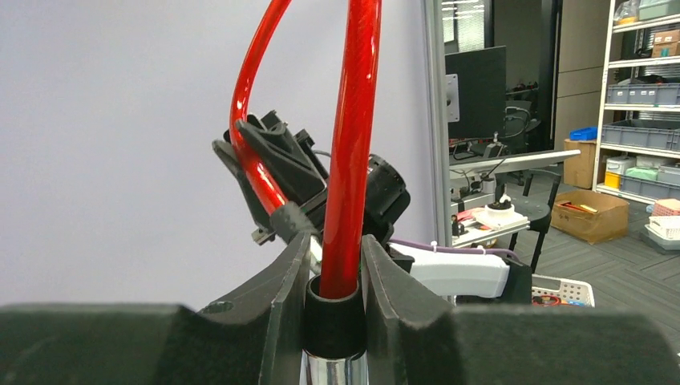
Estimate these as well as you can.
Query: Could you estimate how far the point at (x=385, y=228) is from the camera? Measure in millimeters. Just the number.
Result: 390
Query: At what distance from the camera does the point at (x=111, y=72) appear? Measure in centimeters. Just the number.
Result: 56
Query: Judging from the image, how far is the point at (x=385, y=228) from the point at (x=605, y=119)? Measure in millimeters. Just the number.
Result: 5187
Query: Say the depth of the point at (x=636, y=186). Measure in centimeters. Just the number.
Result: 385
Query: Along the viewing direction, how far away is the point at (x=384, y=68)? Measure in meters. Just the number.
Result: 0.71
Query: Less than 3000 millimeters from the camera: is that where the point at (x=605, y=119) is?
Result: No.
